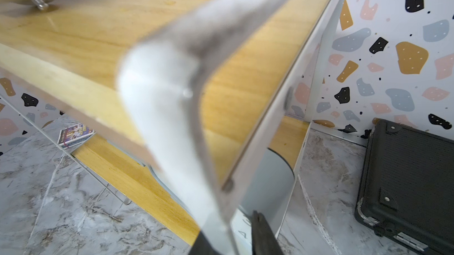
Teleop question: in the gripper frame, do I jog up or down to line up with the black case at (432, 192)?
down
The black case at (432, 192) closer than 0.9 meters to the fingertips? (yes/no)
yes
